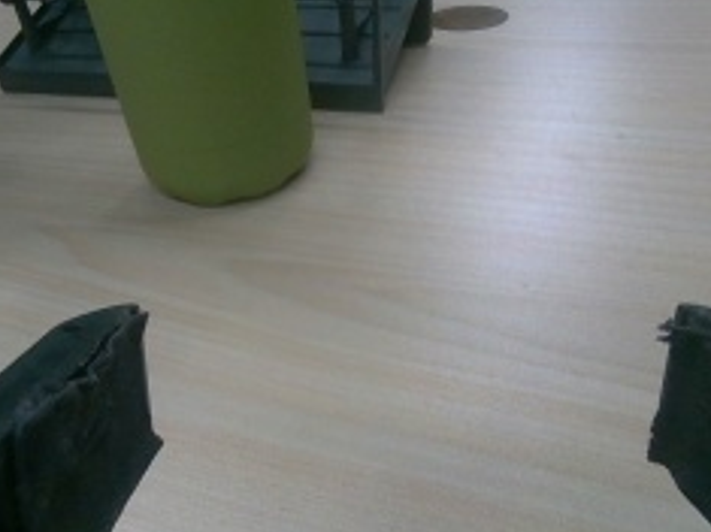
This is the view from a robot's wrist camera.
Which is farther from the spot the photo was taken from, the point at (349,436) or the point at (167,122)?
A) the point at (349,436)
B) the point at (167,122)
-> B
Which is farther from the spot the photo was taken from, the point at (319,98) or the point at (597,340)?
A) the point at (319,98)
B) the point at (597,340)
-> A
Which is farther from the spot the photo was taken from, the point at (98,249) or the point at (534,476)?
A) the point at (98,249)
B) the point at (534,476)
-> A
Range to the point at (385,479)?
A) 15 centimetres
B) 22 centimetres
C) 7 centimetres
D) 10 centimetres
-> A
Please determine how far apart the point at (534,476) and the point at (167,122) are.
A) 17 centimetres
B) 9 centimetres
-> A
